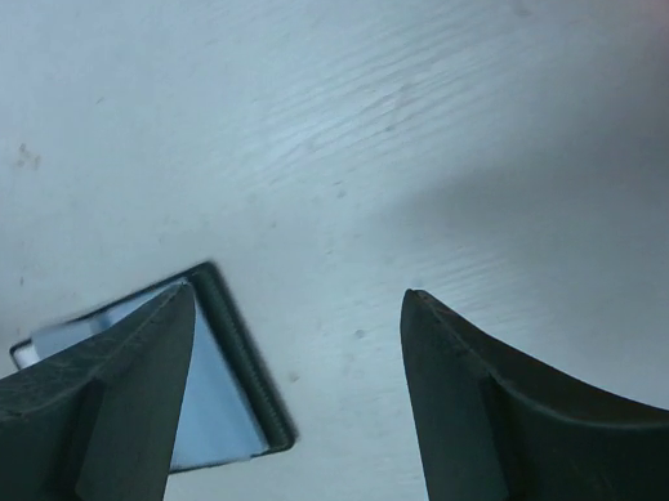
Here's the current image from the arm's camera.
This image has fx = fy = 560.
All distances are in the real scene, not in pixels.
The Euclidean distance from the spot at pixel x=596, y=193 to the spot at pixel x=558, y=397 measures 16.3 centimeters.
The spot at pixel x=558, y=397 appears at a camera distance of 7.9 centimeters.
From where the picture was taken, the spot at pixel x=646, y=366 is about 23.1 centimeters away.
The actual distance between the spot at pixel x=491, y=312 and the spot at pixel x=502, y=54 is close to 10.6 centimeters.
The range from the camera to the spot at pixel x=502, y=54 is 21.6 centimeters.
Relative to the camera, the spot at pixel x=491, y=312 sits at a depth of 24.4 centimeters.
